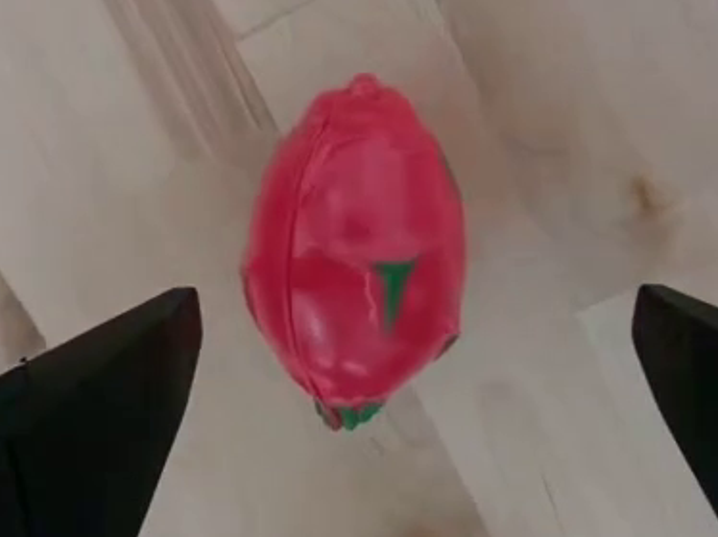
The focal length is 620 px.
Q: the depth at the red toy fruit @ <354, 250>?
A: 11.2 centimetres
Q: Planning a pinch grasp on the red toy fruit @ <354, 250>: how wide is it?
A: 5.0 centimetres
